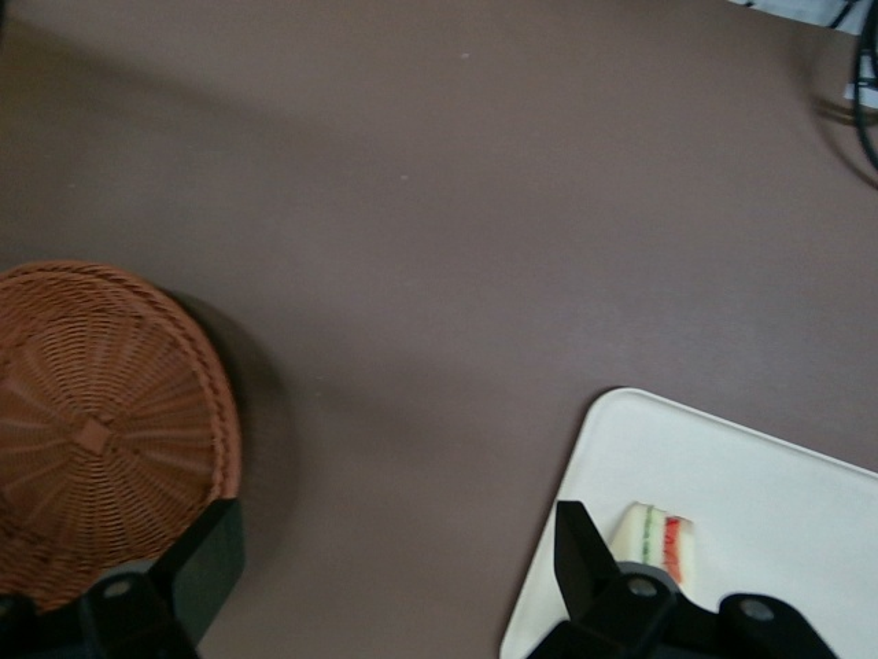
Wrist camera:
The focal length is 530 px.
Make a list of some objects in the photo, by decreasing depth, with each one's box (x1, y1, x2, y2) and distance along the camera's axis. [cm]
brown wicker basket: [0, 261, 240, 610], 44.8 cm
white tray: [499, 389, 878, 659], 41.9 cm

